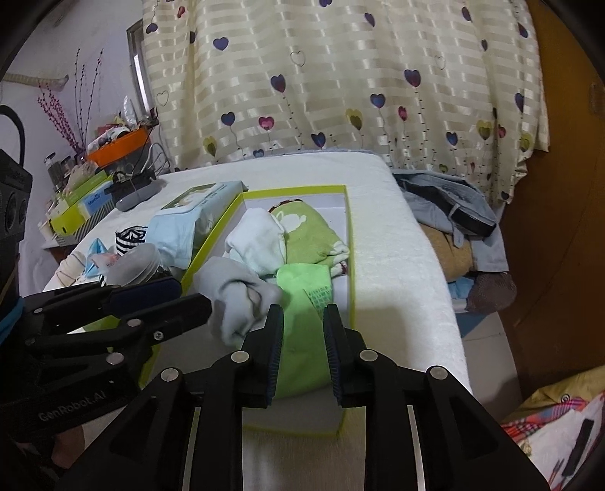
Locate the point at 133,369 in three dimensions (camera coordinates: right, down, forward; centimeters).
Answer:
(-6.2, 4.3, 6.1)

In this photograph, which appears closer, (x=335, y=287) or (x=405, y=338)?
(x=405, y=338)

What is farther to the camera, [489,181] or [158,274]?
[489,181]

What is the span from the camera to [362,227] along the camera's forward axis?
0.904 feet

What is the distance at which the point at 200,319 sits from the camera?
118mm

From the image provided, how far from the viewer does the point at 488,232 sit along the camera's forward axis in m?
0.44

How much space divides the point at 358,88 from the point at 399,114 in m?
0.15

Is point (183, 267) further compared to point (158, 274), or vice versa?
point (183, 267)

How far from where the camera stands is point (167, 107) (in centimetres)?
53.3

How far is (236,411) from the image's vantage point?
0.178 feet

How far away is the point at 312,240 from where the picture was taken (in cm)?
21.2

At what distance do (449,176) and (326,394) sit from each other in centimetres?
68.0

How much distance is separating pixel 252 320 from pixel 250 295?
1.7cm

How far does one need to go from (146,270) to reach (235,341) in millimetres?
113

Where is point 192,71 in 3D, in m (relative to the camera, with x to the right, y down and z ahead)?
(-0.344, -0.577, 0.508)

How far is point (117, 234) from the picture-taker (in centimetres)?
28.4

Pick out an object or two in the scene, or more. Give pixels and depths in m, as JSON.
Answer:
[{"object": "bright green sock", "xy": [303, 324], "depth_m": 0.165}, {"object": "pale green sock", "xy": [309, 234], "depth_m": 0.220}]

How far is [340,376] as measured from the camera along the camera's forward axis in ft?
0.24
